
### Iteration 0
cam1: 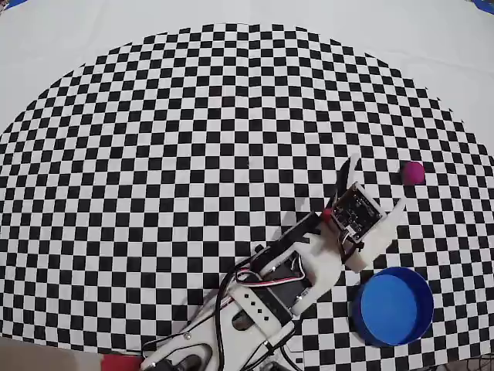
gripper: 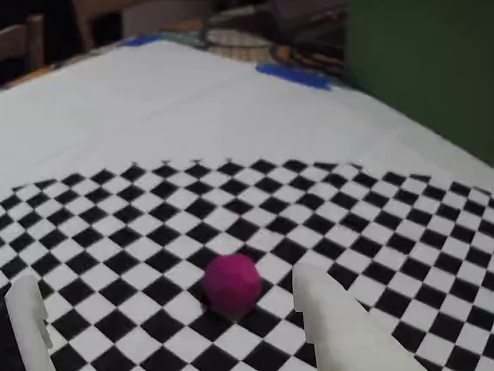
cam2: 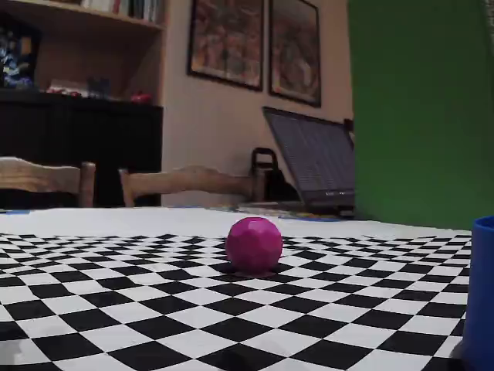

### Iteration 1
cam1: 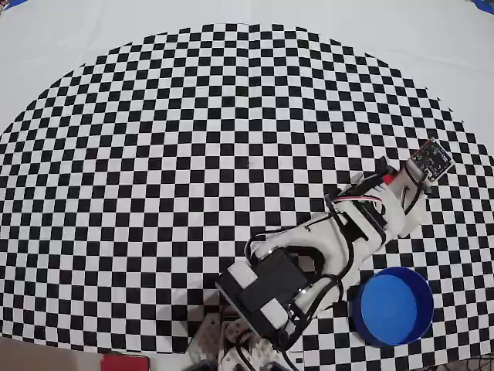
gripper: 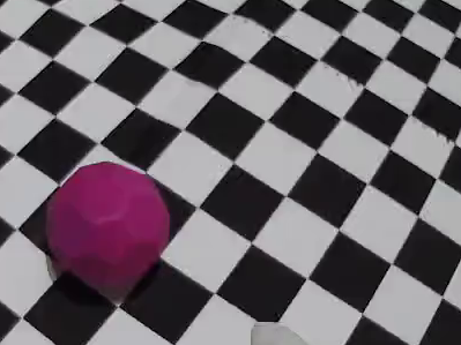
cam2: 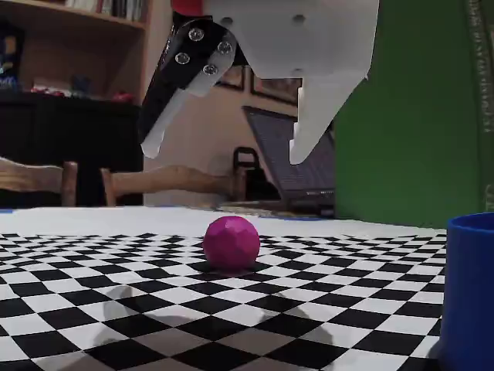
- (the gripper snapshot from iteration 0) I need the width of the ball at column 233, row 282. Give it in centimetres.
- roughly 3 cm
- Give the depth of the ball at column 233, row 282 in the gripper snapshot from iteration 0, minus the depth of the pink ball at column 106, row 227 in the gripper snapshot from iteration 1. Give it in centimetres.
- 10 cm
